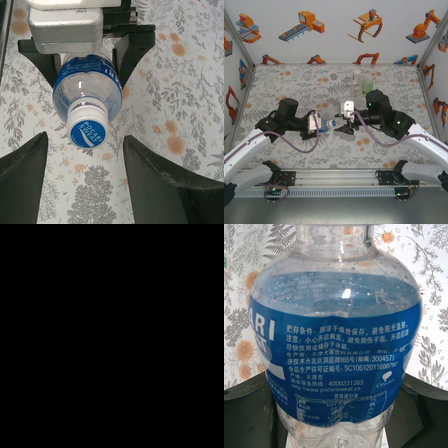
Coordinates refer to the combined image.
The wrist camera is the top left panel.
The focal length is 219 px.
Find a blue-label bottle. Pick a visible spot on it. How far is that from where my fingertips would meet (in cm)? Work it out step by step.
Where the fingertips would meet: at (85, 139), depth ~ 14.9 cm
Blue-label bottle: at (86, 87), depth ~ 17.7 cm
Forward = object depth - fingertip depth = 17.7 - 14.9 = 2.8 cm
Right of the fingertips ~ 0.1 cm
Down from the fingertips ~ -3.8 cm
Distance = sqrt(forward**2 + right**2 + down**2) = sqrt(2.8**2 + 0.1**2 + (-3.8)**2) = 4.7 cm
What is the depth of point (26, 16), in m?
0.511
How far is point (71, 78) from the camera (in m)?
0.181
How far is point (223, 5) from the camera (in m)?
0.689
